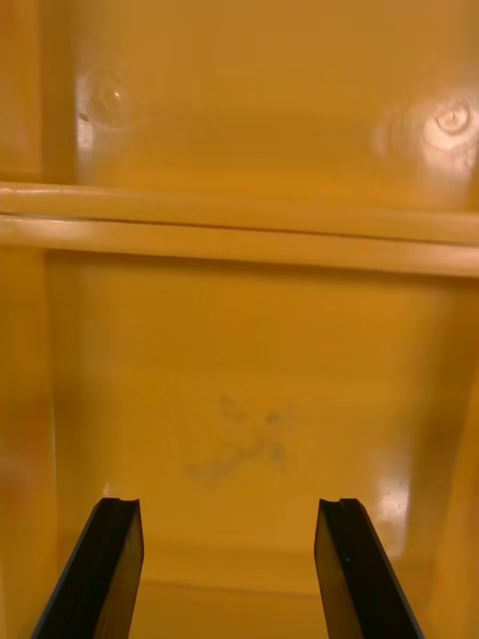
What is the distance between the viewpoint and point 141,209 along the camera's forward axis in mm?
196

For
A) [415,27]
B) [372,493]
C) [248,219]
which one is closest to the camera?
[248,219]

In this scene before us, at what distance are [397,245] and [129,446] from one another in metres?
0.229

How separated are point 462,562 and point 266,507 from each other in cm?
14.4

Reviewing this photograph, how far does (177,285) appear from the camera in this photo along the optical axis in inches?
10.51

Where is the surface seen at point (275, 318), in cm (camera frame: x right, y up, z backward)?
(3.1, 0.1, -27.0)

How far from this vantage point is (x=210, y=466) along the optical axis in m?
0.295

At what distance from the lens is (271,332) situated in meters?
0.272

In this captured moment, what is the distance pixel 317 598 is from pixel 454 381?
0.206 meters

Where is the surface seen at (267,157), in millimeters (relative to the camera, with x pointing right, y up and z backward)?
(23, 102, -248)

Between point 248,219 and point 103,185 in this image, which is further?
point 103,185

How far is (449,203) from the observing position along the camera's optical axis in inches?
9.88

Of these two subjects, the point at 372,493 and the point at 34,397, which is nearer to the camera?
the point at 34,397

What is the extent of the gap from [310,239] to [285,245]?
0.042 feet

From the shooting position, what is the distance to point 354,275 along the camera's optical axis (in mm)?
262

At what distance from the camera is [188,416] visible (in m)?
0.287

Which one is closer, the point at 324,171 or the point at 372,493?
the point at 324,171

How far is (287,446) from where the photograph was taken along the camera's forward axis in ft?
0.949

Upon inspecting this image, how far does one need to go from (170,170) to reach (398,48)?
15.5 cm

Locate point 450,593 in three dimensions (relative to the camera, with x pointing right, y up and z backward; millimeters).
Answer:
(163, -204, -289)

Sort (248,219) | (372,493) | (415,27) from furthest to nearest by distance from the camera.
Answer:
(372,493) → (415,27) → (248,219)

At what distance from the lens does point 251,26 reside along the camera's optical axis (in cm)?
23.2

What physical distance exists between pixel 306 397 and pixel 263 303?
7.5 centimetres
